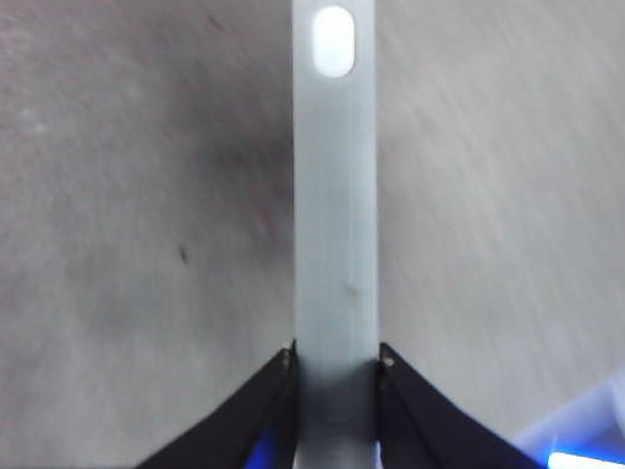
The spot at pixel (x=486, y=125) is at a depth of 0.282m.
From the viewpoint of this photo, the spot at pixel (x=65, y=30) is 0.294m away.
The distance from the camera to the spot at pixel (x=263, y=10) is 0.295m.
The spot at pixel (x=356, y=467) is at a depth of 0.112m.
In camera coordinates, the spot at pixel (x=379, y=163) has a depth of 0.278m.
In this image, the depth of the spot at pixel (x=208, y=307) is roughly 0.262m.
